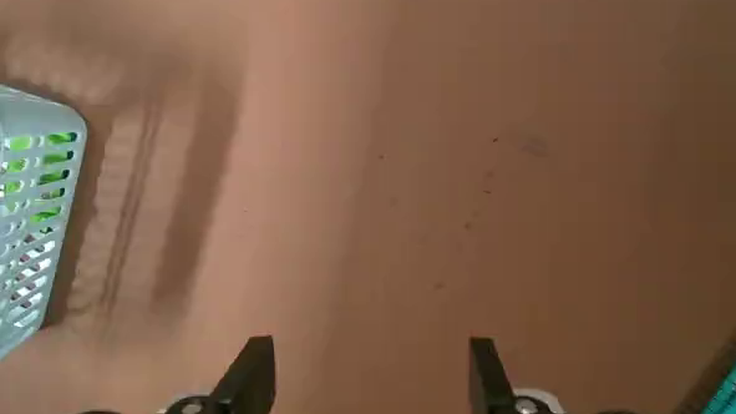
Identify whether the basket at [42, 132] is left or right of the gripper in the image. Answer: Left.
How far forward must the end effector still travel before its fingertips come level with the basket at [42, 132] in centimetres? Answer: 26.0cm.
